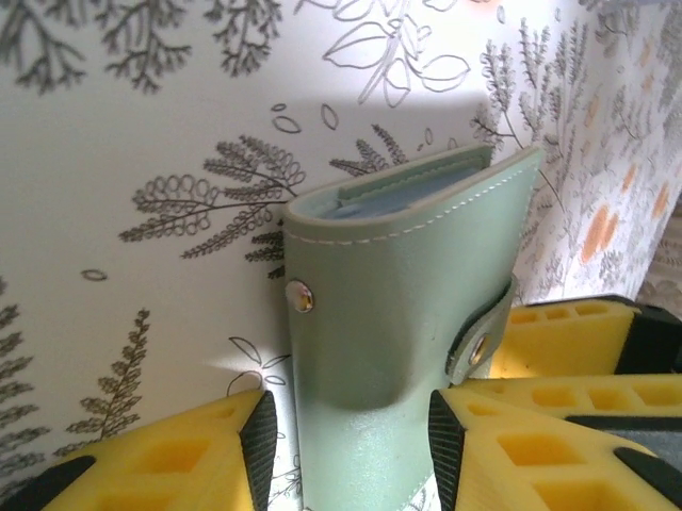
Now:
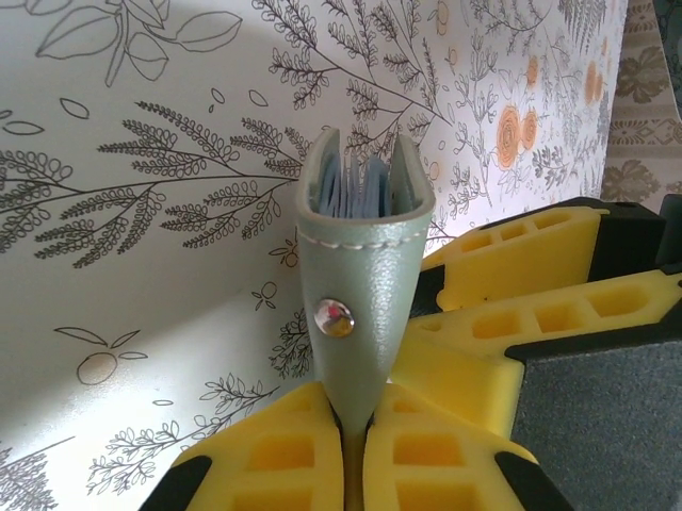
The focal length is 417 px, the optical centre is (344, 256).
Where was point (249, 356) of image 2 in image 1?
hidden
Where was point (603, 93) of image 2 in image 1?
[664, 211]
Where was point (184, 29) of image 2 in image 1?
[430, 65]
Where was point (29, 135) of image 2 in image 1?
[288, 133]
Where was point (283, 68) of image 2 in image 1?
[479, 124]
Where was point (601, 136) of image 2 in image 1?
[650, 251]
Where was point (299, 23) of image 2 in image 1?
[503, 86]
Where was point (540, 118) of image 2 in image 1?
[619, 223]
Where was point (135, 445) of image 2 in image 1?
hidden
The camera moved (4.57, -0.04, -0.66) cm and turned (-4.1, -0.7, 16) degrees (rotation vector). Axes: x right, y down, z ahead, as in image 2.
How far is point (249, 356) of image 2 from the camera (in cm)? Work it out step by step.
Match in image 1: hidden, so can't triangulate
Estimated depth ≈ 13.2 cm
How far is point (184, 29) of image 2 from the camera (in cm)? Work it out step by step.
Match in image 1: (430, 65)
Lens distortion: small
Without the rotation = (430, 65) rotated by (4.1, 0.7, -16) degrees = (376, 10)
Parallax in x = 376 - 184 = 192 px
Pixels from centre = 376 - 344 = 32 px
Depth = (focal length * move right - pixels from centre * move ahead) / parallax = (417 * 4.57 - 32 * (-0.66)) / 192 = (1905.69 - (-21.12)) / 192 = 1926.81 / 192 = 10.0 cm
